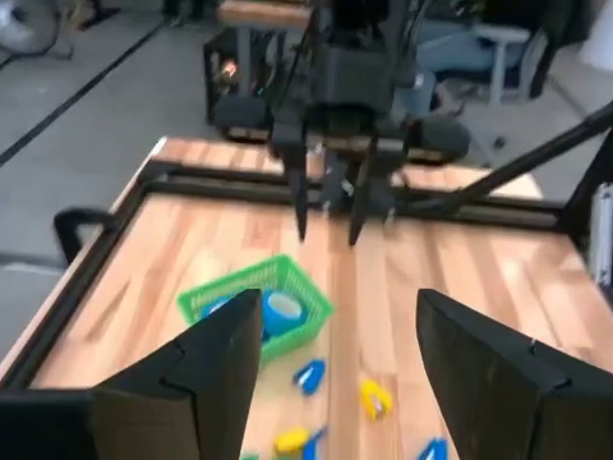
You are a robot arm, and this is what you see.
[INFO] the spot at pixel [438, 67] range from camera: 2.05 m
[INFO] the spot at pixel [206, 263] range from camera: 0.59 m
[INFO] the spot at pixel [408, 285] range from camera: 0.59 m
[INFO] the spot at pixel [553, 119] range from camera: 2.99 m
[INFO] the spot at pixel [47, 230] range from camera: 1.82 m
